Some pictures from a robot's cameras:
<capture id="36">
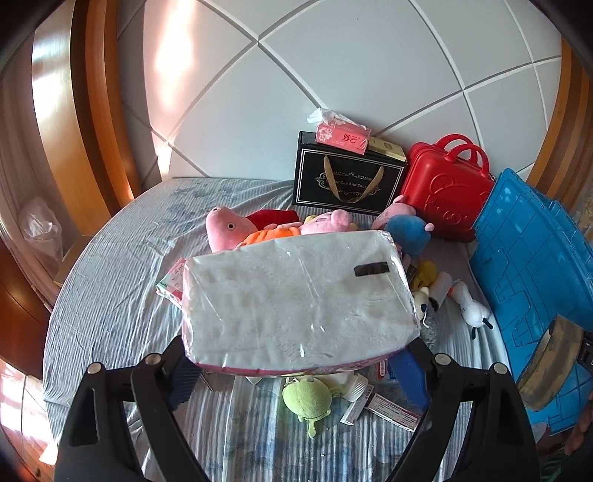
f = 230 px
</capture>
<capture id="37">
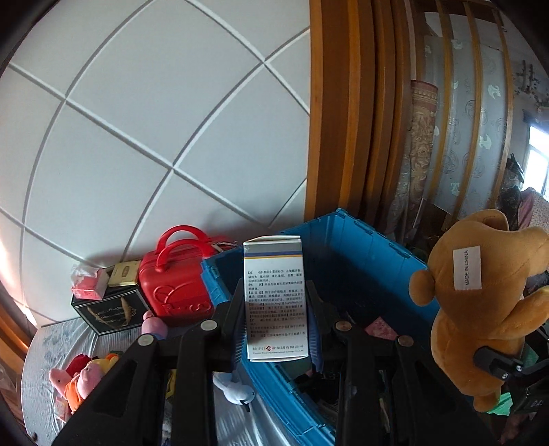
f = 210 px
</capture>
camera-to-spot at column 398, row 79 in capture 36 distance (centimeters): 44.4
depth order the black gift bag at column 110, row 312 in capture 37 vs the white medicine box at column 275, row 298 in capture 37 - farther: black gift bag
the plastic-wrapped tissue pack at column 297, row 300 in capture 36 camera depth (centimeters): 8.2
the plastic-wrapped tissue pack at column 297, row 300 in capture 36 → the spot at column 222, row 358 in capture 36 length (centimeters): 3.5
